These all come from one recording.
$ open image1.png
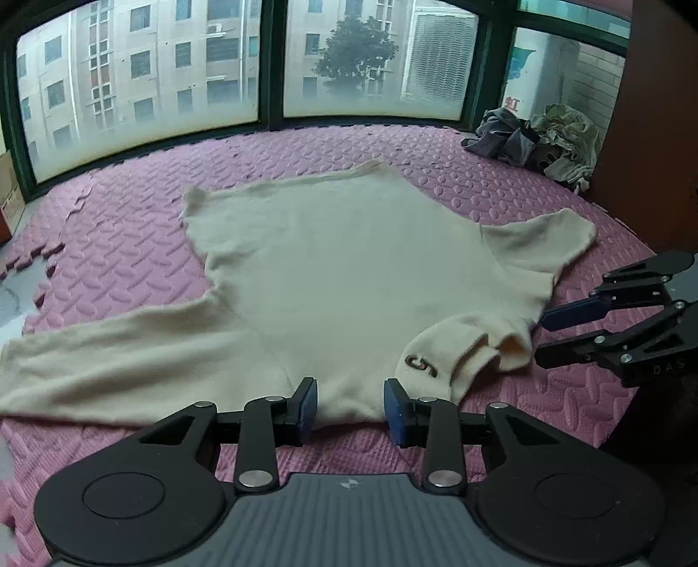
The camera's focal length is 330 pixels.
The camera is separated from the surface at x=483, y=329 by 213 mm.
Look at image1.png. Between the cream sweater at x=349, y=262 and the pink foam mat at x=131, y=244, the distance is 237 mm.
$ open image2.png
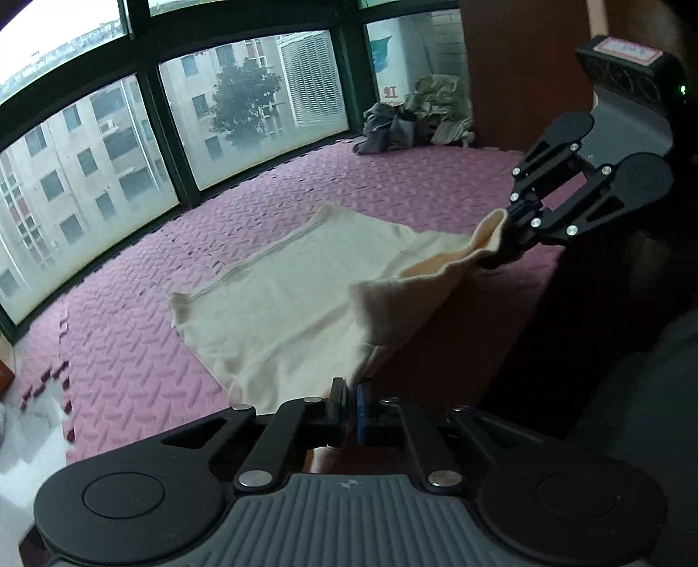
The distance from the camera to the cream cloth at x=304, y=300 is 328 mm.
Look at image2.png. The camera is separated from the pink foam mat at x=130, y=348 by 333 mm.
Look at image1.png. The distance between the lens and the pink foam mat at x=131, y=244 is 286 mm.
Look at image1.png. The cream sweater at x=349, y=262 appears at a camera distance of 274 mm.
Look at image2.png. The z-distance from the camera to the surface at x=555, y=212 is 167 mm.
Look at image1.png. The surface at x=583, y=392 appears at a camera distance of 191 mm.
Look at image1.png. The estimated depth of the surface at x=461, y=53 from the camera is 688 mm.
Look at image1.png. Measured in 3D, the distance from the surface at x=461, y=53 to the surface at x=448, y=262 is 834 mm.
